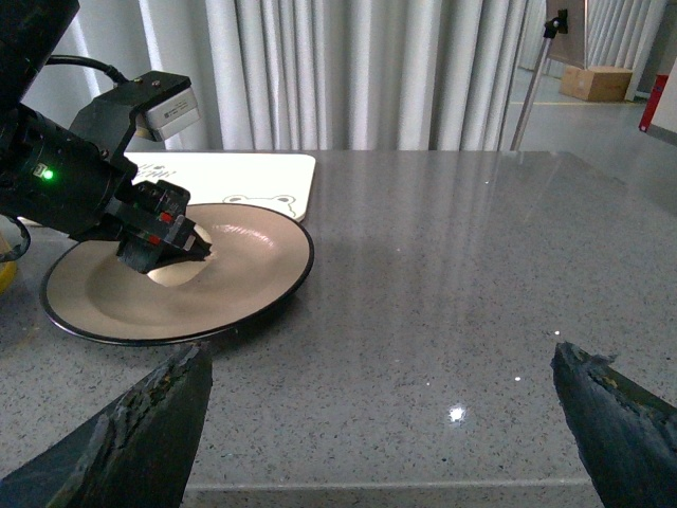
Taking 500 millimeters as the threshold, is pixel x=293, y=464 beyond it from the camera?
No
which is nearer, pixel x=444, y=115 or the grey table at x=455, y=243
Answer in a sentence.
Checking pixel x=444, y=115 against the grey table at x=455, y=243, the one with less depth is the grey table at x=455, y=243.
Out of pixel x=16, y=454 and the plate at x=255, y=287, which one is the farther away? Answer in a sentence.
Of pixel x=16, y=454 and the plate at x=255, y=287, the more remote from the camera is the plate at x=255, y=287.
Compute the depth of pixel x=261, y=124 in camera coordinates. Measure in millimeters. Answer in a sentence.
The distance from the camera to pixel x=261, y=124 is 780 millimeters.
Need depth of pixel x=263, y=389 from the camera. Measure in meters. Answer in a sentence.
From where the picture was taken, pixel x=263, y=389 is about 0.296 meters away.
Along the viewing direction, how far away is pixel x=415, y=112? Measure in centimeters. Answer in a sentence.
In this image, the depth of pixel x=415, y=112 is roughly 77.6 centimeters.
